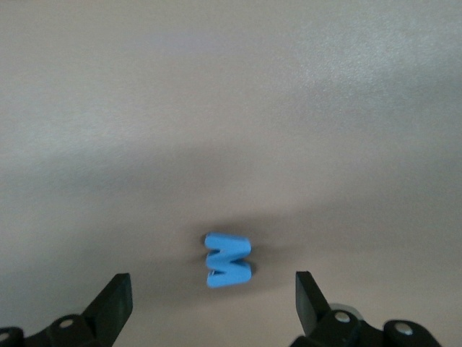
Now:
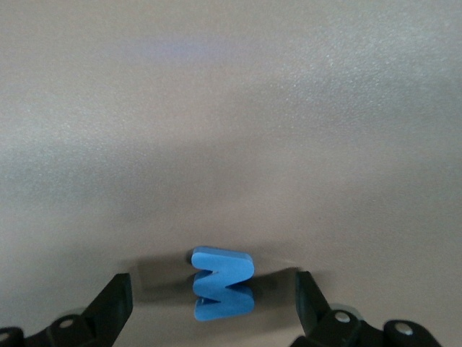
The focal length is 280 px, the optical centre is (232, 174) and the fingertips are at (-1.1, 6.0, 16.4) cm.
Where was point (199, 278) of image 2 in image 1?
[210, 256]
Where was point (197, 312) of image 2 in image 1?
[209, 281]
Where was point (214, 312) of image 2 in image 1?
[222, 281]
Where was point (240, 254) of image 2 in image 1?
[241, 238]
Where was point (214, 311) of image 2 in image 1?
[222, 280]
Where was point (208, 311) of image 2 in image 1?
[218, 280]
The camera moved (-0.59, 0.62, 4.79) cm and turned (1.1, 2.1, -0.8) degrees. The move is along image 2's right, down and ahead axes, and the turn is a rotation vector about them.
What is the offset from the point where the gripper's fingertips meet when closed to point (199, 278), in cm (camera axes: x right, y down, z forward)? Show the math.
Match in image 1: (210, 256)
Lens distortion: small, but there's too little parallax to triangulate reliably
Depth ≈ 14.1 cm
Right of the camera = (x - centre x) × depth / focal length = (199 - 232) × 14.1 / 280 = -1.7 cm
Down from the camera = (y - centre y) × depth / focal length = (278 - 174) × 14.1 / 280 = 5.2 cm
Offset = (right, down, depth) - fingertips = (-1.7, 5.2, 14.1) - (-1.1, 6.0, 16.4) = (-0.6, -0.8, -2.3) cm
If I closed now, would that point be between the fingertips? yes
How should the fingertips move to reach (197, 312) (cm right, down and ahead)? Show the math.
Match in image 1: (209, 281)
Lens distortion: small
With the camera's turn undone = (209, 281) rotated by (-1.1, -2.1, 0.8) degrees = (197, 287)
Disparity in y = 287 - 312 = -25 px
Pixels from centre = 287 - 174 = 113 px
Depth = (focal length × move down - pixels from centre × move ahead) / disparity = (280 × 0.62 - 113 × 4.79) / (-25) = (173.6 - 541.27) / (-25) = -367.67 / (-25) = 14.7 cm
Right of the camera = (x - centre x) × depth / focal length = (197 - 232) × 14.7 / 280 = -1.8 cm
Down from the camera = (y - centre y) × depth / focal length = (312 - 174) × 14.7 / 280 = 7.2 cm
Offset = (right, down, depth) - fingertips = (-1.8, 7.2, 14.7) - (-1.1, 6.0, 16.4) = (-0.7, 1.2, -1.7) cm
If I closed now, would that point be between the fingertips? maybe
